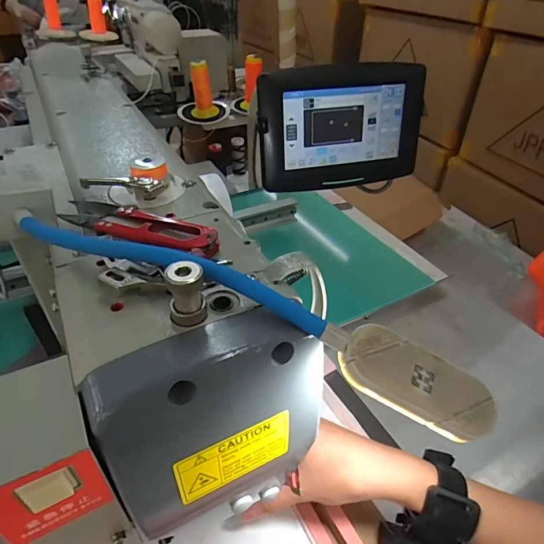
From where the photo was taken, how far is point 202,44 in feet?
5.353

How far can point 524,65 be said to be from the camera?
1083mm

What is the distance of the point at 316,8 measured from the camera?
201.9 cm

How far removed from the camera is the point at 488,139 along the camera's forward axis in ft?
4.015

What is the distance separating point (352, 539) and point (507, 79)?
4.178 feet

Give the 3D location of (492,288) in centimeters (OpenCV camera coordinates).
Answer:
(61.4, 4.6, 110.2)

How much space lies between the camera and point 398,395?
177 mm

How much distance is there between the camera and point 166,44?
61.02 inches

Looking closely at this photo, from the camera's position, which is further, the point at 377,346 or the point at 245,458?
the point at 245,458

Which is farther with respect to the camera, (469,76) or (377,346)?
(469,76)

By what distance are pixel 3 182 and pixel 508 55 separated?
1323 mm

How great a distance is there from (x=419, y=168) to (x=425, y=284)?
964 mm

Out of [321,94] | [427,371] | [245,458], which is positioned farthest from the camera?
[321,94]

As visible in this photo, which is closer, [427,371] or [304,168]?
[427,371]

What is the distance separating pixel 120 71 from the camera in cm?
164.5

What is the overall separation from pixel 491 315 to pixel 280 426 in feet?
1.391

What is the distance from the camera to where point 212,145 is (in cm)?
102.3

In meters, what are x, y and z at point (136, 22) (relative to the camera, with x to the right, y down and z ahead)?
(-0.514, -0.948, 1.509)

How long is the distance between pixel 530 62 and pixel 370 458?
121.6 centimetres

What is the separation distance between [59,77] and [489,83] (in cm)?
118.9

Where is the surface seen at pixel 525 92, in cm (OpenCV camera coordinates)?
(69.2, -49.0, 108.4)

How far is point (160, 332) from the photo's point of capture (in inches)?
7.12

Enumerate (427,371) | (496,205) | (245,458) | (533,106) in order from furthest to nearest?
(496,205)
(533,106)
(245,458)
(427,371)
